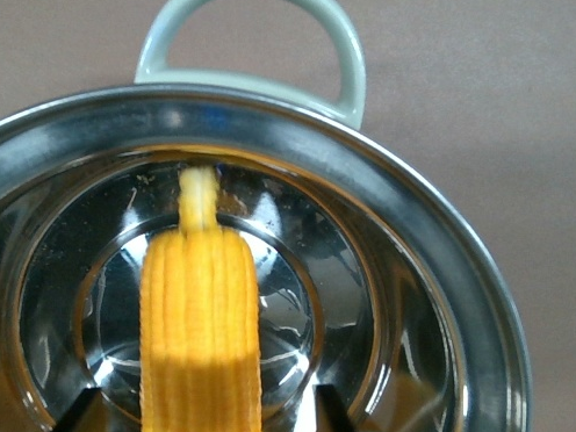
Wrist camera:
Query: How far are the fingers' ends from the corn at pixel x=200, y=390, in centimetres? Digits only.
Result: 0.6
